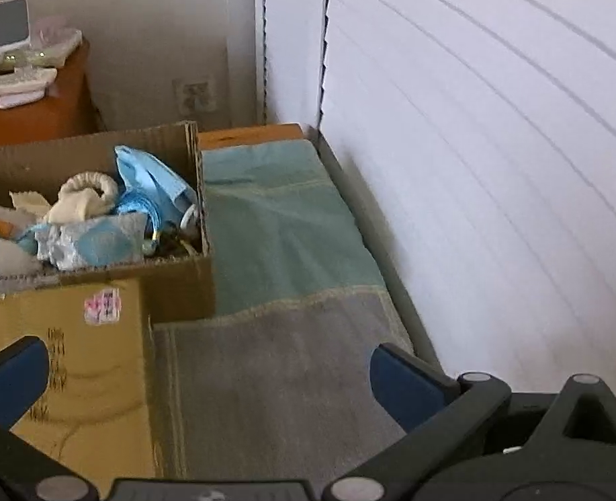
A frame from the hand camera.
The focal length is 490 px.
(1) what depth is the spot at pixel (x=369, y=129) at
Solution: 15.4 inches from the camera.
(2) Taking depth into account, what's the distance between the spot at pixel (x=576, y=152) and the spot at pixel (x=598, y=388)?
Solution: Roughly 4.9 inches in a straight line.
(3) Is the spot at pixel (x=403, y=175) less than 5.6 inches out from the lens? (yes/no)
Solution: no
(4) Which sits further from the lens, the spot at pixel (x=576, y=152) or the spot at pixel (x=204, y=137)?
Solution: The spot at pixel (x=204, y=137) sits farther back.
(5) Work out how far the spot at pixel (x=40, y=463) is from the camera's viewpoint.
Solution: Roughly 2.2 inches from the viewpoint.
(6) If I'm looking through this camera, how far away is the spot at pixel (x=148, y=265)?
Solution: Roughly 10.7 inches.
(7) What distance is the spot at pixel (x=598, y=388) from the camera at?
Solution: Somewhere near 3.4 inches.
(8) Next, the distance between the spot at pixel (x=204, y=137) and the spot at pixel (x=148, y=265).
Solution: Best guess: 9.2 inches.
